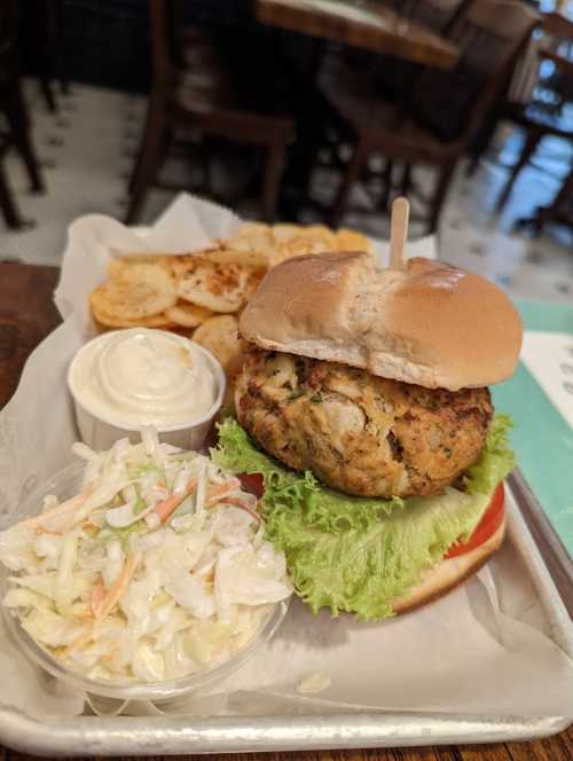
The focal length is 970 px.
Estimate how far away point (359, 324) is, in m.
0.37
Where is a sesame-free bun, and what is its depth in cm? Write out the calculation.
Pixel: (389, 320)
Edges: (251, 299), (519, 338)
Apparent size = √((519 − 251)² + (338 − 299)²) = 271 px
Actual size ≈ 10.6 cm
Depth = focal length × actual size / apparent size = 970 × 10.6 / 271 = 37.9 cm
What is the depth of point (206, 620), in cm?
34.6
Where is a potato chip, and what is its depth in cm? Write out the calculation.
Pixel: (135, 292)
Edges: (92, 304), (174, 283)
Apparent size = √((174 − 92)² + (304 − 283)²) = 85 px
Actual size ≈ 4.1 cm
Depth = focal length × actual size / apparent size = 970 × 4.1 / 85 = 46.8 cm
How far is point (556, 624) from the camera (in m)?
0.38
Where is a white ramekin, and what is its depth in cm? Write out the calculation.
Pixel: (169, 434)
Edges: (76, 420), (218, 409)
Apparent size = √((218 − 76)² + (420 − 409)²) = 142 px
Actual size ≈ 6.1 cm
Depth = focal length × actual size / apparent size = 970 × 6.1 / 142 = 41.7 cm
